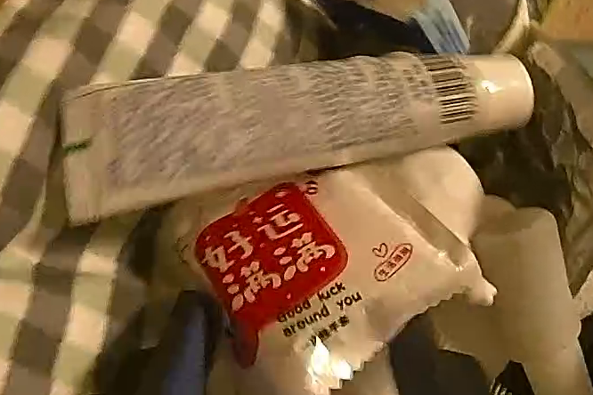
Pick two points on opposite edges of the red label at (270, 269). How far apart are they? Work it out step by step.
Physical span: about 2.9 cm
Opposite edges: (216, 295), (340, 237)
Span in pixels = sqrt((340 - 216)^2 + (295 - 237)^2) = 137 px
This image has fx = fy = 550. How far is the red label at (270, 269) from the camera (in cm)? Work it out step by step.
Distance from the camera = focal length * physical span / span in pixels = 550 * 2.9 / 137 = 11.6 cm
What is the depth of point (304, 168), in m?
0.124
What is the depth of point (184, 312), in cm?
10.8
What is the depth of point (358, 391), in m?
0.126
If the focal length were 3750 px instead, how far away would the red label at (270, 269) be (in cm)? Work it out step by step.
Distance from the camera = focal length * physical span / span in pixels = 3750 * 2.9 / 137 = 79.4 cm
